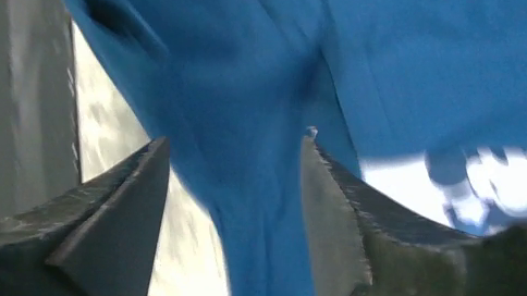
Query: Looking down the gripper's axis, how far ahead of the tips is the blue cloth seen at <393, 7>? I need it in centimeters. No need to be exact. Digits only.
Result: 14
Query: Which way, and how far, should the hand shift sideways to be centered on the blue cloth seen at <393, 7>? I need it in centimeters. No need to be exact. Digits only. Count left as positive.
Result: -10
